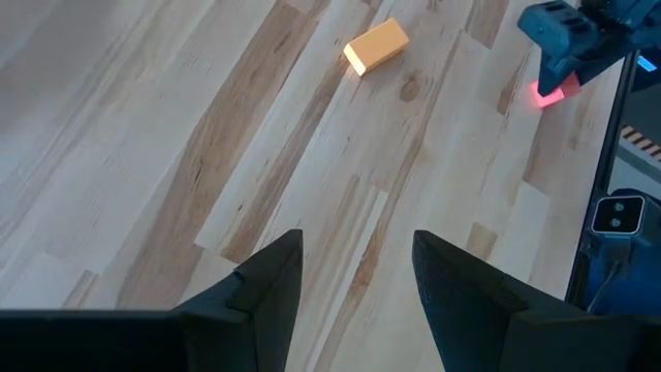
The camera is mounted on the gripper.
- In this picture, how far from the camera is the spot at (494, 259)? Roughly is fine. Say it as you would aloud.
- Thirty-three centimetres.
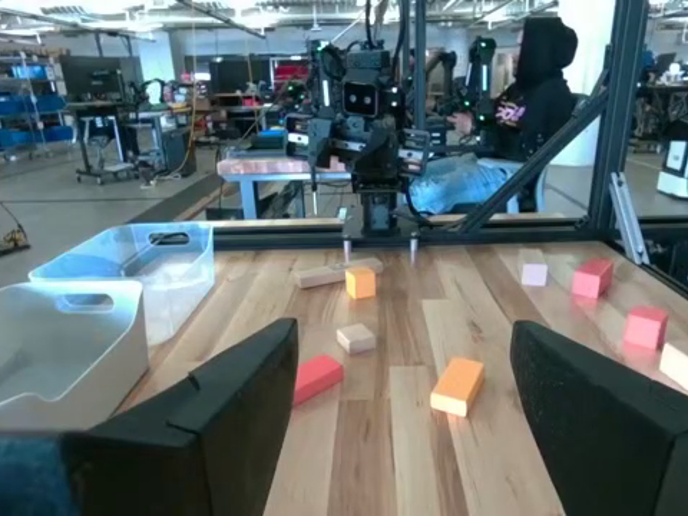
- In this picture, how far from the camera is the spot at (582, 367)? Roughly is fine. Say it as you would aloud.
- Eight centimetres.
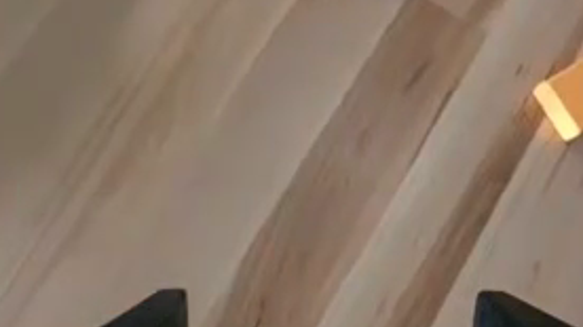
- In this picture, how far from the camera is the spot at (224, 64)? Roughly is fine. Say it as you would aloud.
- Thirty-two centimetres.
